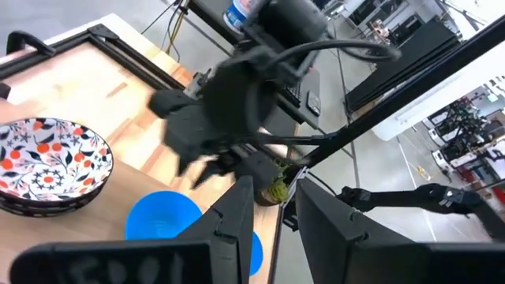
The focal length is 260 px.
How much reach is still needed along the approach axis to get level with the blue bowl @ (166,212)? -> 24.7 centimetres
Gripper-frame vertical error to the blue bowl @ (166,212)? -> 18.4 centimetres down
left or right of the jaws: the blue bowl @ (166,212) -> left
